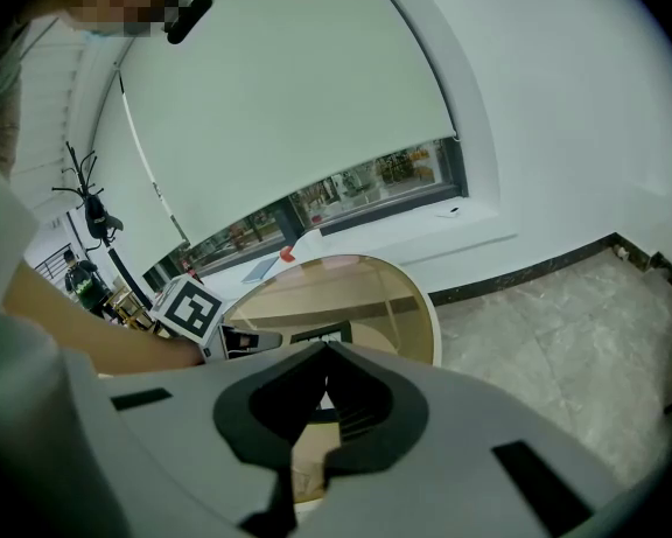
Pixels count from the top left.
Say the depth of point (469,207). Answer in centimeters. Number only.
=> 59.8
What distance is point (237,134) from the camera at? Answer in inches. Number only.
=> 24.8
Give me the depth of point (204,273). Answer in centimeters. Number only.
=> 138.4
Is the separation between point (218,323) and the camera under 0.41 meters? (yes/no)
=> yes
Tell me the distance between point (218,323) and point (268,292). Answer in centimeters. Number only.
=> 39.9
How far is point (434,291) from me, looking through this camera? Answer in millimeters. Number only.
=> 710
